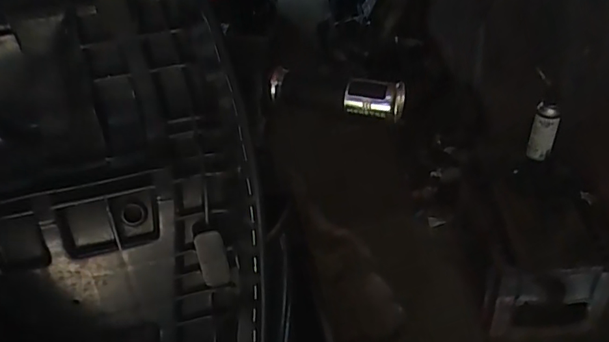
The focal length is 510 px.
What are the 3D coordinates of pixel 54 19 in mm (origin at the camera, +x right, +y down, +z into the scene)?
(-188, -114, 387)

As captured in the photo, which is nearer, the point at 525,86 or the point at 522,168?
the point at 522,168

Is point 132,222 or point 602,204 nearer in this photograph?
point 132,222

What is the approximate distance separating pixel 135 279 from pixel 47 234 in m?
0.07

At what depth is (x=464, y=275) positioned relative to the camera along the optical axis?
4.457 ft

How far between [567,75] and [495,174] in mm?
311

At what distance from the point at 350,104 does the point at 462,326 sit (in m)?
1.09

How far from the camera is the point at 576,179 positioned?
4.040 ft

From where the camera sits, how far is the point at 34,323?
0.41 meters

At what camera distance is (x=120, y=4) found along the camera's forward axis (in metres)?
0.39

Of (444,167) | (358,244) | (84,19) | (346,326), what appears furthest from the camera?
(444,167)

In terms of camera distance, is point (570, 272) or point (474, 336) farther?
point (474, 336)

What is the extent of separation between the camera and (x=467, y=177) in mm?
1686

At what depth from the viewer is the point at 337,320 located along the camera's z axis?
1.40 meters

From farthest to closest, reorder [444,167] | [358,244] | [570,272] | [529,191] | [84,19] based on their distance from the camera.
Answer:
[444,167]
[358,244]
[529,191]
[570,272]
[84,19]

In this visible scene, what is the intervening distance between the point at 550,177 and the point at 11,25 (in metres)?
1.20

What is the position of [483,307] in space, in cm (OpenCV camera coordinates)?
(45.3, 34.7, 130.4)

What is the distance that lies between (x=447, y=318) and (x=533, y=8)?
34.85 inches

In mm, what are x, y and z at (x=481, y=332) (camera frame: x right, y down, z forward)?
(454, 415, 1320)

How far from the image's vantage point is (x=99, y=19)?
0.39 metres

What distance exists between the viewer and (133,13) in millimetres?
395

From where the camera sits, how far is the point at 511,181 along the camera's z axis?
1.27 metres

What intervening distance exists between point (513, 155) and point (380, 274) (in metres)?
0.49
